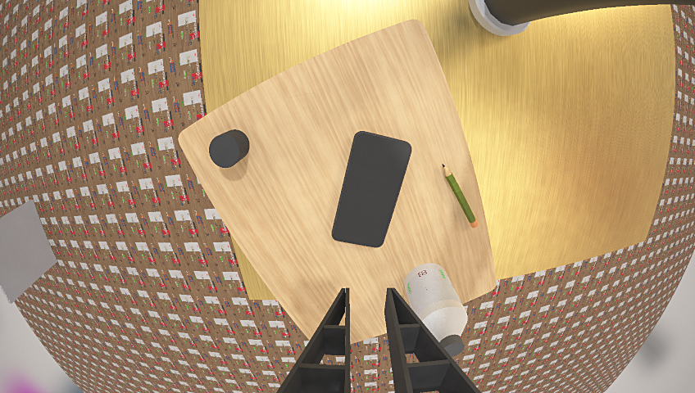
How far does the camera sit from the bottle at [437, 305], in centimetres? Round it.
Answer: Close to 32 cm.
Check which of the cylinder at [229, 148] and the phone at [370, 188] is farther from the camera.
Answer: the phone
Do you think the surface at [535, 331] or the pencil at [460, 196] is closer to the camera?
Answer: The pencil at [460, 196] is nearer the lens.
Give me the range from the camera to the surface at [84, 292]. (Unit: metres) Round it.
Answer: It's 1.46 m away.
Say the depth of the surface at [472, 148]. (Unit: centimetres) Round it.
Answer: Estimated at 35 cm.
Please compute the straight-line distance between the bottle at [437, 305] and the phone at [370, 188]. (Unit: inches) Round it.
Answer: Best guess: 7 in.
